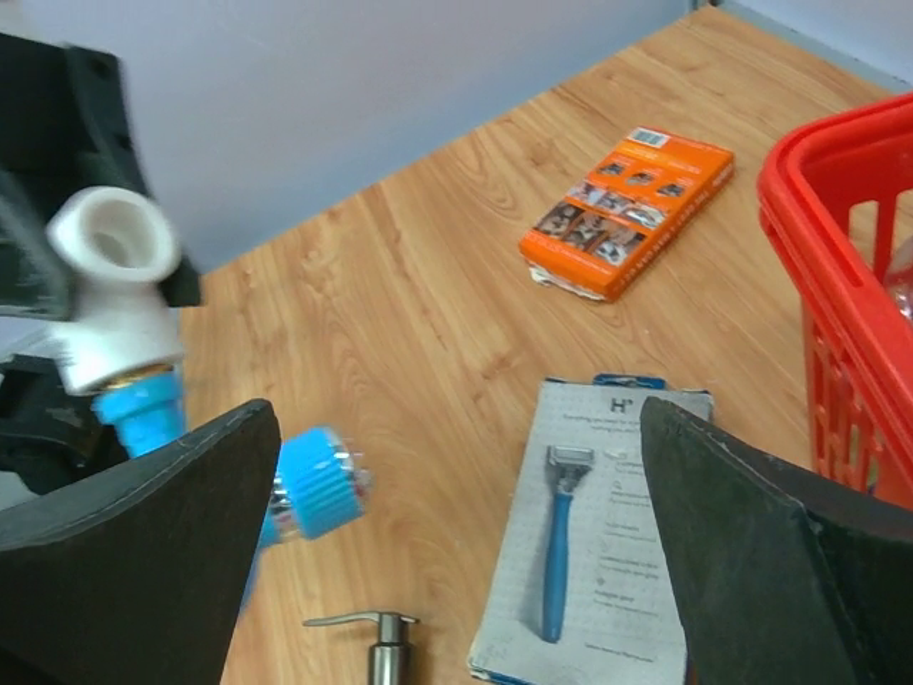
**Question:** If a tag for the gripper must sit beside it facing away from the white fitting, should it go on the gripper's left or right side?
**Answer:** Right

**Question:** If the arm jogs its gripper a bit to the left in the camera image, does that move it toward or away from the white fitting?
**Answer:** Toward

